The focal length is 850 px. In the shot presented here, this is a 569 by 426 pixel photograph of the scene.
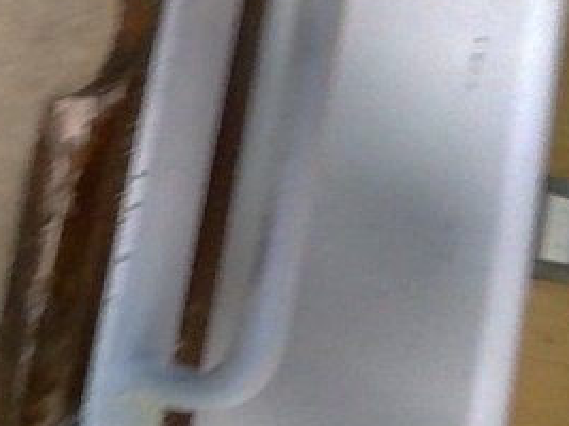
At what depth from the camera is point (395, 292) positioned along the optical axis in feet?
1.10

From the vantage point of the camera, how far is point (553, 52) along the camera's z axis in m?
0.33

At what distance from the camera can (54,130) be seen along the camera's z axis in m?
0.15

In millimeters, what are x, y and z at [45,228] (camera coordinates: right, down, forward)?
(-42, 3, 146)

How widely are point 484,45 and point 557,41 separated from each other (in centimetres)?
2.5

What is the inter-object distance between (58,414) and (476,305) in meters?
0.20

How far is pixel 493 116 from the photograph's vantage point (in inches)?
12.96

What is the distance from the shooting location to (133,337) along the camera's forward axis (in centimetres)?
16.2

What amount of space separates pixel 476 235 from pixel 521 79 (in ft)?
0.20

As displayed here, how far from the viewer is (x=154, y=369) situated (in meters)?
0.17

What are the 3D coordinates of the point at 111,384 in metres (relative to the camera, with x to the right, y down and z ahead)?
(-0.032, 0.032, 0.160)

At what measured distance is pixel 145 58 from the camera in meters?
0.15

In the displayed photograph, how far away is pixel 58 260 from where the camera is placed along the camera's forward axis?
146 mm

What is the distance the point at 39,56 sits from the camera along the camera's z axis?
209 mm

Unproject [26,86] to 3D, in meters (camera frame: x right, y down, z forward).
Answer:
(-0.066, -0.032, 0.209)
